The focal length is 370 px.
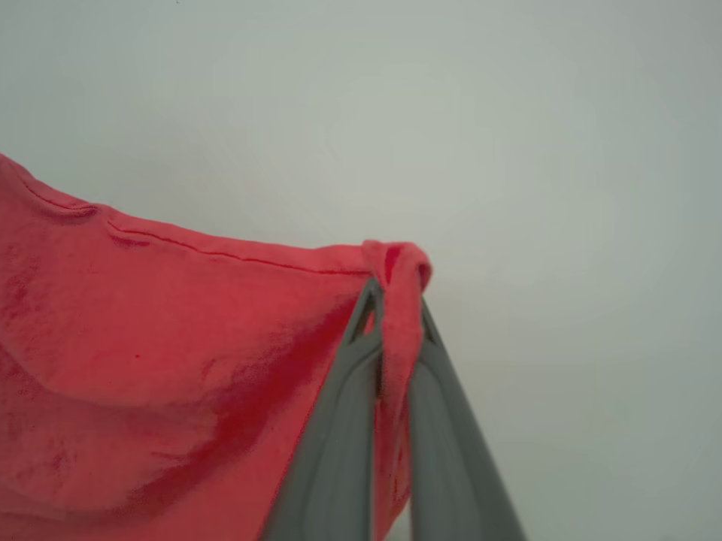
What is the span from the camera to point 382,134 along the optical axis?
1.009 ft

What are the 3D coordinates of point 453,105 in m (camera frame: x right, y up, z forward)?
(0.071, 0.129, 0.280)

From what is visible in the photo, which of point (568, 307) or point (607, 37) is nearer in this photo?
point (607, 37)

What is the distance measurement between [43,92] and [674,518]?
81.8cm

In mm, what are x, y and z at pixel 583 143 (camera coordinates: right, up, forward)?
(162, 93, 256)

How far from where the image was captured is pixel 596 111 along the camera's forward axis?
247mm

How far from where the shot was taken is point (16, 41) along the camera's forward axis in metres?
0.421

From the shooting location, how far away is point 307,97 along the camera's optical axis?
32.0 centimetres

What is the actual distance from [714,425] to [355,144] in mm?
395

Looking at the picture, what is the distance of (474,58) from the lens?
0.867 feet

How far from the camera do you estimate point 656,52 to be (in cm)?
22.3

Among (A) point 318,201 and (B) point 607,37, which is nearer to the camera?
(B) point 607,37

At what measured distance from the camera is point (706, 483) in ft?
1.001

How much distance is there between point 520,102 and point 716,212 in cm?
16.1

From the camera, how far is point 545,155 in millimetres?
268

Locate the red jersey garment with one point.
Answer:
[97,339]

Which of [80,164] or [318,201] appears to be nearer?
[318,201]

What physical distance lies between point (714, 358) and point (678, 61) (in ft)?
0.751
